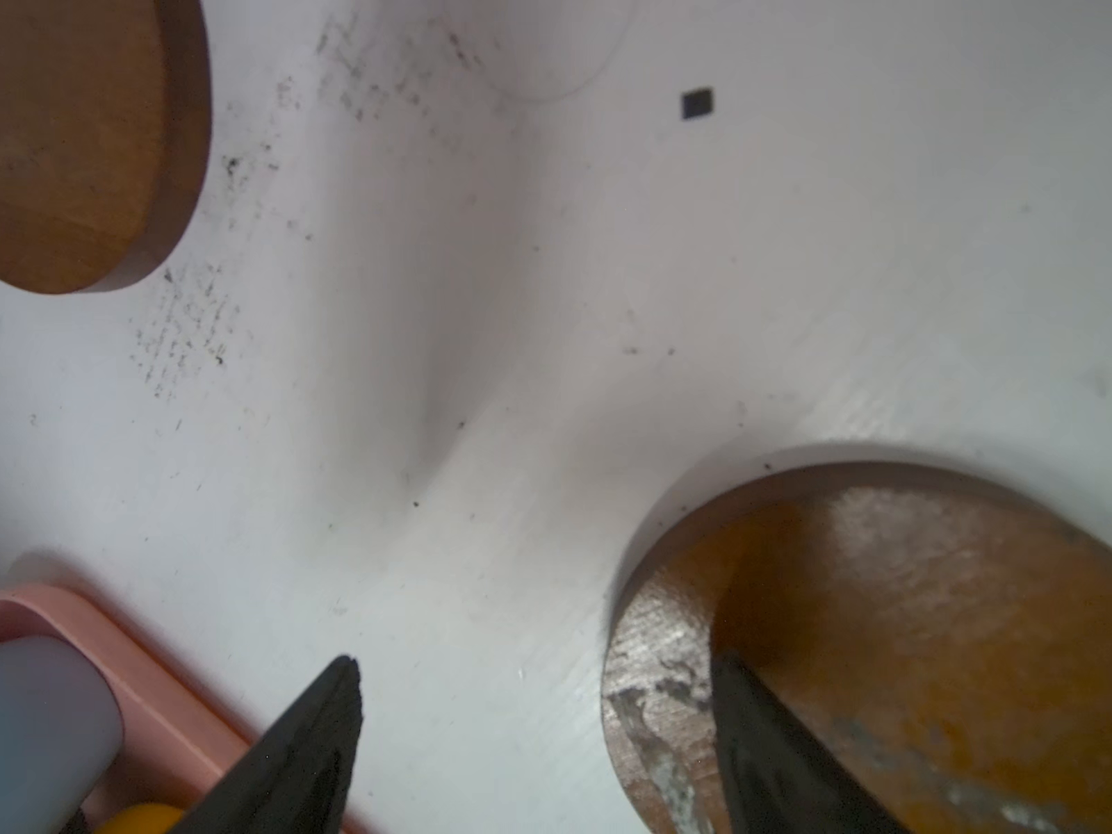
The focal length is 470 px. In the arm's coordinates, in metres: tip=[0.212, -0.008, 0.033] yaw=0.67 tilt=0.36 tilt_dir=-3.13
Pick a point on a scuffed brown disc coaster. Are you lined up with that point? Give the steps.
Scuffed brown disc coaster: pixel (985, 661)
Where the gripper would land: (566, 600)
Gap right in the picture ≈ 0.081 m
Gap up in the picture ≈ 0.009 m (measured parallel to the ground, though from here the point appears below the landing spot)
Picture right, in the arm's axes = (cos(yaw), sin(yaw)) = (cos(0.67), sin(0.67)) = (0.784, 0.621)
Picture up, in the arm's axes = (-sin(yaw), cos(yaw)) = (-0.621, 0.784)
Move = gap right × picture right + gap up × picture up = 0.081 × (0.784, 0.621) + 0.009 × (-0.621, 0.784) = (0.058, 0.057) m
Goal = tip + move = (0.212, -0.008) + (0.058, 0.057) = (0.270, 0.049) m
Distance to move = √(0.058² + 0.057²) = 0.081 m
Lined up (within 0.02 m)? 0.081 ≥ 0.02, so no
